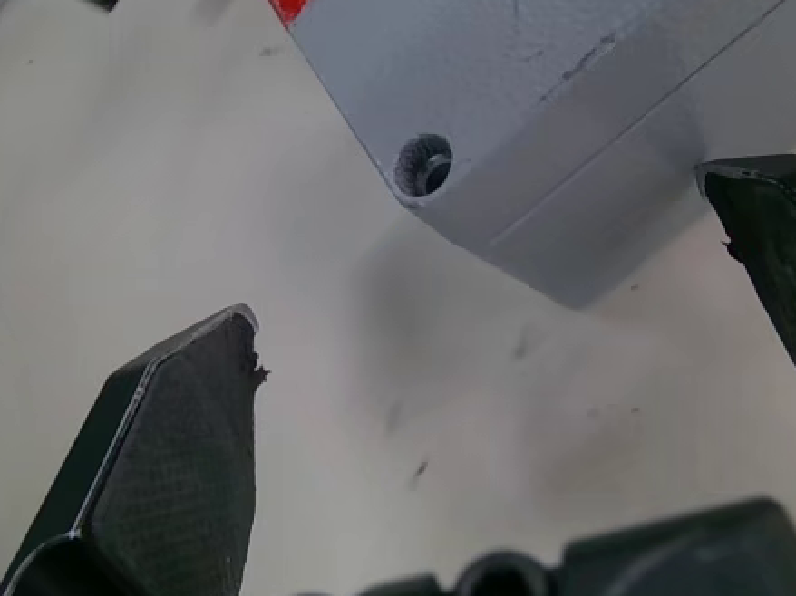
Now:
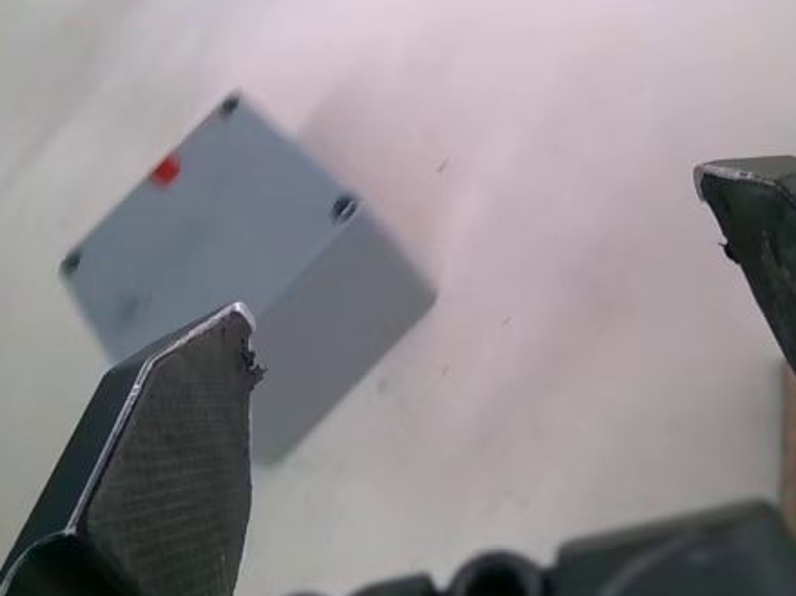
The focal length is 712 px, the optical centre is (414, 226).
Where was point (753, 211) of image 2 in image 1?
on the gripper
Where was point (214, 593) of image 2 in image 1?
on the gripper
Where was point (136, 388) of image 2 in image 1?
on the gripper
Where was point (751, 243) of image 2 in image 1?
on the gripper
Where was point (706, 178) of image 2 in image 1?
on the gripper
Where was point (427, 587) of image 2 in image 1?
on the gripper
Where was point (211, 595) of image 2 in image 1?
on the gripper
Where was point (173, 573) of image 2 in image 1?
on the gripper
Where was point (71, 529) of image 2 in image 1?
on the gripper
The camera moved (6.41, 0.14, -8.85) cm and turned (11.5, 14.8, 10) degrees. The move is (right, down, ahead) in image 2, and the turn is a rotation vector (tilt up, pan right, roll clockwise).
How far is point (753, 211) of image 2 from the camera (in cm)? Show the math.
Same point in image 1: it moves with the camera, so can't triangulate
Depth ≈ 8.6 cm
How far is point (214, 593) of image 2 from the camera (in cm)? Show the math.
Same point in image 1: it moves with the camera, so can't triangulate
Depth ≈ 7.5 cm
